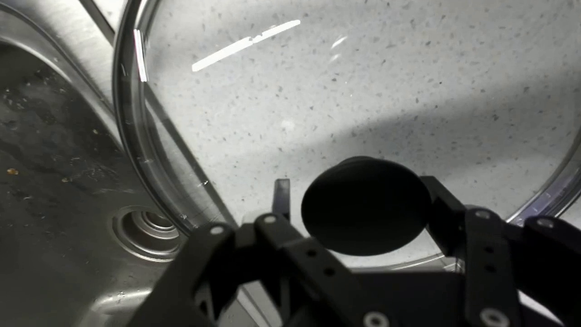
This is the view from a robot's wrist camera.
[request] What is the depth value of the lid knob at (366, 208)?
(A) 0.151 metres
(B) 0.232 metres
[reply] (A) 0.151 metres
[request] When you look at this picture and think about how far things are from the camera, which would you say is nearer, the surface at (128, 185) or the surface at (240, 91)?
(A) the surface at (128, 185)
(B) the surface at (240, 91)
[reply] (B) the surface at (240, 91)
[request] Distance of the surface at (223, 61) from the lens?
(A) 0.080 metres
(B) 0.185 metres
(C) 0.053 metres
(D) 0.122 metres
[reply] (B) 0.185 metres
[request] camera to the surface at (509, 172) distance pls
(A) 0.212 metres
(B) 0.102 metres
[reply] (A) 0.212 metres
[request] How much farther from the camera is the surface at (115, 189) than the surface at (514, 87)?
(A) 0.252 metres
(B) 0.135 metres
[reply] (A) 0.252 metres
[request] How far does the camera sit from the surface at (210, 61)?
(A) 0.286 metres
(B) 0.186 metres
(C) 0.121 metres
(D) 0.438 metres
[reply] (B) 0.186 metres
[request] What's the spatial distance between the surface at (115, 189) and the lid knob at (366, 208)?
(A) 0.387 metres
(B) 0.261 metres
[reply] (A) 0.387 metres
[request] How far do you reckon the surface at (128, 185) is from the surface at (210, 61)?
(A) 0.197 metres
(B) 0.305 metres
[reply] (B) 0.305 metres
